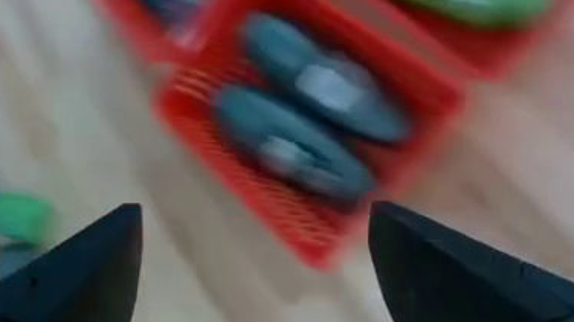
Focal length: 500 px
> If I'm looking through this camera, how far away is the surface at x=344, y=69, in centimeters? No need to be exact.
28 centimeters.
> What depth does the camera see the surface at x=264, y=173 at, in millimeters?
299 millimeters.
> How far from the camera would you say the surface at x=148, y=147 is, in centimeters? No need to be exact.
37 centimeters.
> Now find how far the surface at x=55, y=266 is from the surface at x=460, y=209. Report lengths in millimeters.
247 millimeters.
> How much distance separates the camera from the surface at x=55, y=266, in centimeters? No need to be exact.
7 centimeters.
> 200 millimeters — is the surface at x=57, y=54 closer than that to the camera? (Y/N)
N.
